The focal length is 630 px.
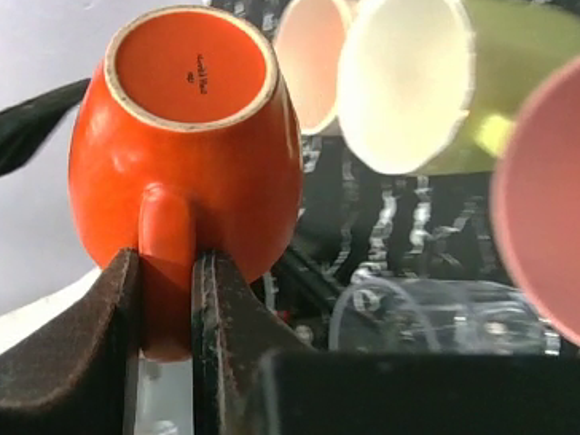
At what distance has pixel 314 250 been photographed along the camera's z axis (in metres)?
0.54

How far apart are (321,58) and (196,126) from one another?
310mm

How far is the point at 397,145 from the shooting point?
0.28 metres

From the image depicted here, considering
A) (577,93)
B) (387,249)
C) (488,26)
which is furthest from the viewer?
(387,249)

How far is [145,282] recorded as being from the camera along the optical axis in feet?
0.42

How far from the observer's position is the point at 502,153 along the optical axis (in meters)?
0.21

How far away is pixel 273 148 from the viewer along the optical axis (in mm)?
139

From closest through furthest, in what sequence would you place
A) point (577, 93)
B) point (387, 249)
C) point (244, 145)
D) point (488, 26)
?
point (244, 145) < point (577, 93) < point (488, 26) < point (387, 249)

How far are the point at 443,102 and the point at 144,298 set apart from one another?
0.545 feet

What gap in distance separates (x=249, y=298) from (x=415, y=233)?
340 mm

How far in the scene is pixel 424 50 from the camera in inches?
10.44

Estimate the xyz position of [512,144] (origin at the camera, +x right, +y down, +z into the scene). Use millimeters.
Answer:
(70, -24, 209)

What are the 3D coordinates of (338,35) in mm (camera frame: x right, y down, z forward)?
(31, -119, 412)

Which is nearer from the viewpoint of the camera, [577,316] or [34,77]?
[577,316]

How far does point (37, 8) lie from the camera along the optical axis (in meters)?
0.67

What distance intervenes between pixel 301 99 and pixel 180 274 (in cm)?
29.6

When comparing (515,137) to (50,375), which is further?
(515,137)

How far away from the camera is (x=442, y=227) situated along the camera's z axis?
0.41 metres

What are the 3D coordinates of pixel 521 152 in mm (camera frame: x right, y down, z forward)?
(73, -21, 210)

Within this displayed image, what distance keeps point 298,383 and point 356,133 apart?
270 millimetres

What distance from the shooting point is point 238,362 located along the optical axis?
79mm

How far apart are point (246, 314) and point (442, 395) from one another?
0.07 m

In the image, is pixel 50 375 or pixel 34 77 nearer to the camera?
pixel 50 375
